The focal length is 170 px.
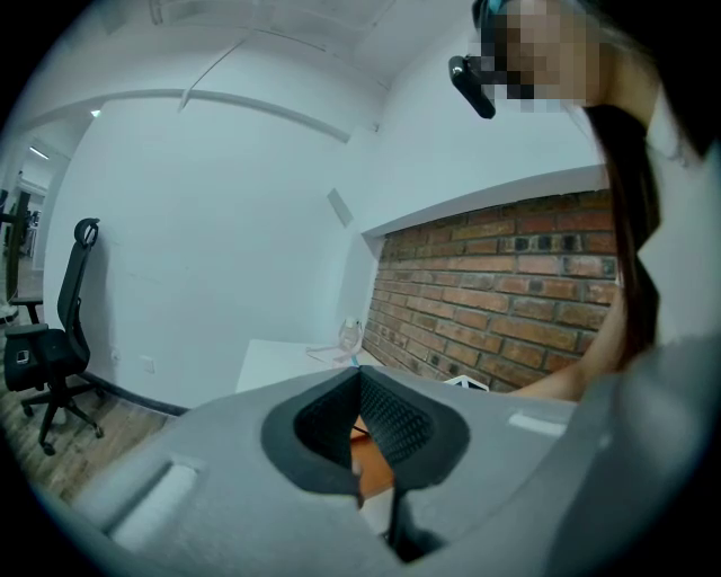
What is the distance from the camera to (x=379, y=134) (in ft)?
3.46

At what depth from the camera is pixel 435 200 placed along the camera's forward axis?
1.661 feet

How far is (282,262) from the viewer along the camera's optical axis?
0.91 metres

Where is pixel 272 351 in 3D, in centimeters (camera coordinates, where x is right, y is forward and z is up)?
(-38.5, 67.0, -28.2)

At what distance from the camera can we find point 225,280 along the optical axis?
30.53 inches

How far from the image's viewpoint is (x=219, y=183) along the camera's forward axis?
0.70m

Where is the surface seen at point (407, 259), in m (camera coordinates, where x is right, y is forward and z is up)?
(0.231, 0.812, 0.132)

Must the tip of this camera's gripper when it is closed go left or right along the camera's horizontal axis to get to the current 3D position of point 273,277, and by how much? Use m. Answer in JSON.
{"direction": "left", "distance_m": 0.495}

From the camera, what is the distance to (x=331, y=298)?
1005 mm

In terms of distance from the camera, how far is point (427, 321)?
0.63 metres

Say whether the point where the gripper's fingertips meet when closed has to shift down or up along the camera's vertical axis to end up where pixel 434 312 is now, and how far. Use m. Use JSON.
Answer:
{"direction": "down", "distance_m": 0.046}

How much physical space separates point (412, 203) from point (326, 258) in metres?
0.61

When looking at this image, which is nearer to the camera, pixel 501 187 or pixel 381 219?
pixel 501 187

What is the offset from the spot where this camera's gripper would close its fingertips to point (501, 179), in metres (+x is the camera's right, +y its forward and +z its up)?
(0.345, 0.198, 0.320)

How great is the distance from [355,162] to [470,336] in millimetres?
1109

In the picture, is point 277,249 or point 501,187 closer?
point 501,187

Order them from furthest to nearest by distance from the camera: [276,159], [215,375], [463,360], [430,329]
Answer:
[276,159], [215,375], [430,329], [463,360]

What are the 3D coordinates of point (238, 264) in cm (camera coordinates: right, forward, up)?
(-65.8, 80.2, 12.1)

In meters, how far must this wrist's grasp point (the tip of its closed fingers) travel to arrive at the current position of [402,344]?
0.66

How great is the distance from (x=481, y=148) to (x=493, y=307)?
476 mm

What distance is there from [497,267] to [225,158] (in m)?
1.40

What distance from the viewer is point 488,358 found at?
39.9 centimetres

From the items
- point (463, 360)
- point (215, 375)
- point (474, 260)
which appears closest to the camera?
point (463, 360)

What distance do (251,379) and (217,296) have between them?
580mm

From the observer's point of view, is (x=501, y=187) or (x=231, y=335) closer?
(x=501, y=187)

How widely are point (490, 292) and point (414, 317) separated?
324 mm

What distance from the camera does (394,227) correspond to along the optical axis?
0.79m
